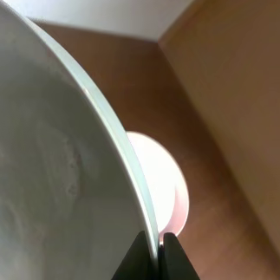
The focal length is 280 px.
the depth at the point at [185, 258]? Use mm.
The depth is 72 mm.
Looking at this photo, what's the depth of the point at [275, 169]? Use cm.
60.6 cm or so.
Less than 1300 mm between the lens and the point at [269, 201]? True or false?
true
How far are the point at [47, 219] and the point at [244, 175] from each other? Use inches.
About 23.8 in, straight-line.
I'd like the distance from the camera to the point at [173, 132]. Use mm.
That's 606 mm.
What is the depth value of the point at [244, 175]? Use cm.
Somewhere near 65.6 cm.
